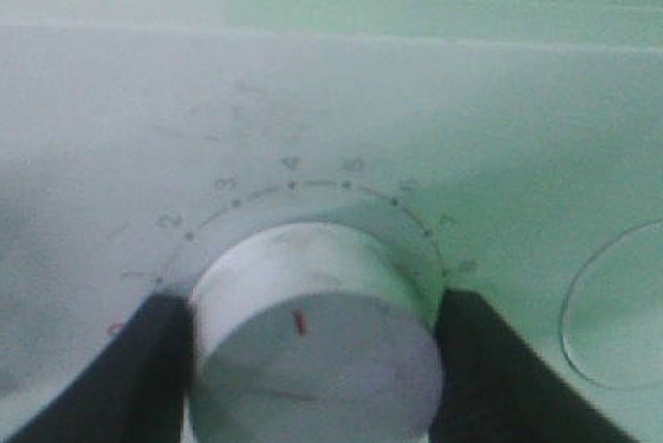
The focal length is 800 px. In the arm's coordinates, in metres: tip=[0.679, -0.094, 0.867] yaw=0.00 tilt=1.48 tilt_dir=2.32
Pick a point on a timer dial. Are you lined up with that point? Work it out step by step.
Timer dial: at (321, 384)
Spot straight below the gripper: (304, 360)
Offset right in the image ~ 0.013 m
Offset up in the image ~ -0.006 m
Image right, in the arm's axes = (cos(yaw), sin(yaw)) = (cos(0.00), sin(0.00)) = (1.000, 0.000)
Image up, in the arm's axes = (-sin(yaw), cos(yaw)) = (0.000, 1.000)
Move = offset right * image right + offset up * image up = 0.013 * (1.000, 0.000) + (-0.006) * (0.000, 1.000) = (0.013, -0.006) m
Goal = tip + move = (0.679, -0.094) + (0.013, -0.006) = (0.692, -0.100) m
Length of the move = sqrt(0.013**2 + (-0.006)**2) = 0.014 m
Lined up (within 0.02 m)? 0.014 < 0.02, so yes
